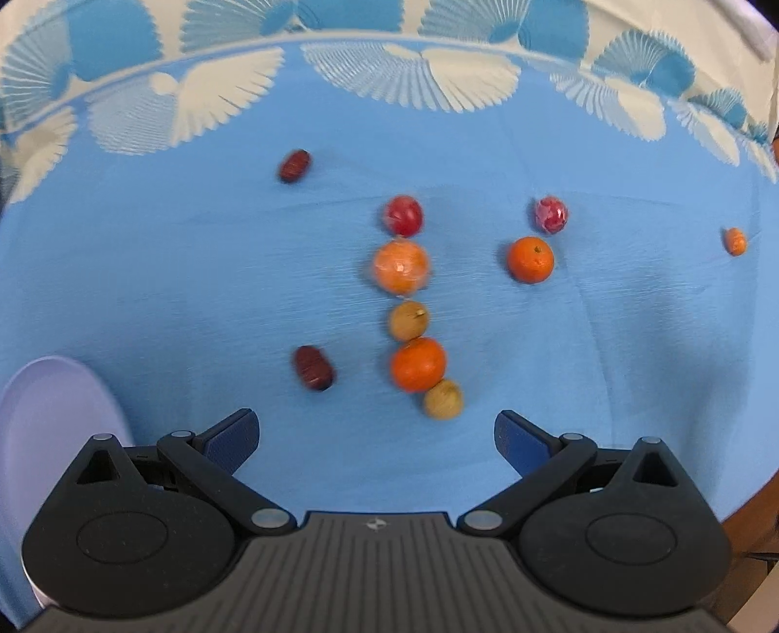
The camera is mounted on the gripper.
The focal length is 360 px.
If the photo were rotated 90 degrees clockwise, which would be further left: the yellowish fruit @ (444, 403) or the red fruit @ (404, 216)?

the yellowish fruit

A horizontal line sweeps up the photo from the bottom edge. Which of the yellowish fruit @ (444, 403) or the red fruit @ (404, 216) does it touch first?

the yellowish fruit

